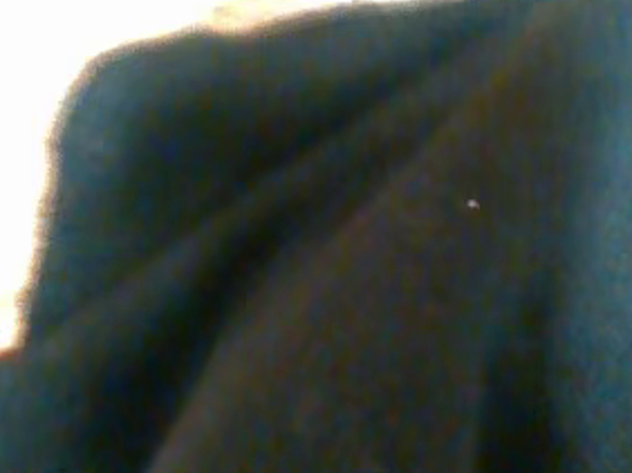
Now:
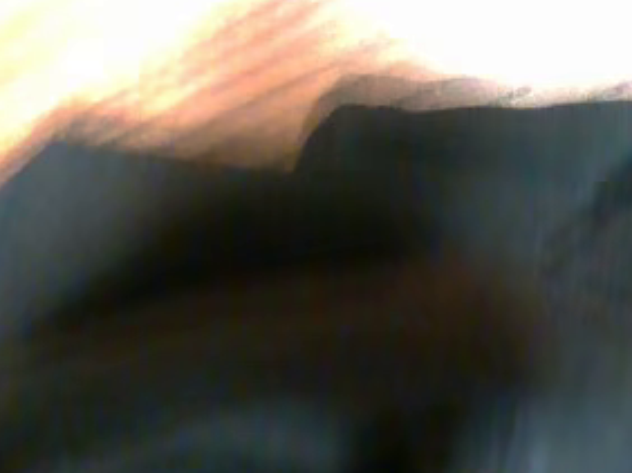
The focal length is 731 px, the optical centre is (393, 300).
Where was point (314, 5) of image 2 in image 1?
out of view
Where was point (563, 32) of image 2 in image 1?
out of view
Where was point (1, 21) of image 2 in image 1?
out of view
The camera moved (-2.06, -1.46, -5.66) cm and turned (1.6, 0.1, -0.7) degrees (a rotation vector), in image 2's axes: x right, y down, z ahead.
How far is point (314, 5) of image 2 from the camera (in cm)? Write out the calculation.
In image 1: out of view, so can't triangulate
Estimated depth ~ 14.0 cm
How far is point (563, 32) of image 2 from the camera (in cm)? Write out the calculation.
In image 1: out of view, so can't triangulate
Estimated depth ~ 14.0 cm
